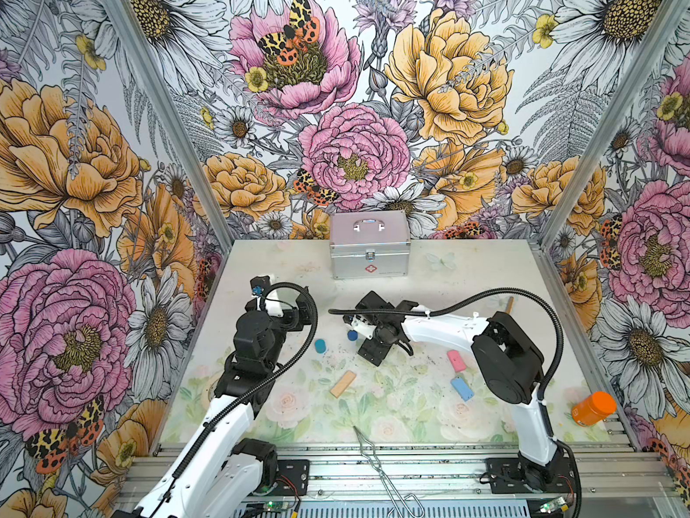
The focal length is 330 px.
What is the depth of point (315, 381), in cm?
89.7
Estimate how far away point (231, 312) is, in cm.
102.1
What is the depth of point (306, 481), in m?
0.742
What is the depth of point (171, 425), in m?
0.823
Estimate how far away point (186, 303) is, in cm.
99.3
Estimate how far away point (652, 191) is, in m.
0.808
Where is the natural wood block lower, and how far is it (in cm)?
(340, 386), 87.6 cm
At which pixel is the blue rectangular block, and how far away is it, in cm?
(467, 395), 85.6 cm
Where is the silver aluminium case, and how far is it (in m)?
(367, 246), 1.035 m
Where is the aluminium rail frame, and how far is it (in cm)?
(606, 474), 78.4 cm
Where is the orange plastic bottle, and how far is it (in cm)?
(594, 408), 76.7 cm
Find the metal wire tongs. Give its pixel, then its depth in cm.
(409, 502), 72.5 cm
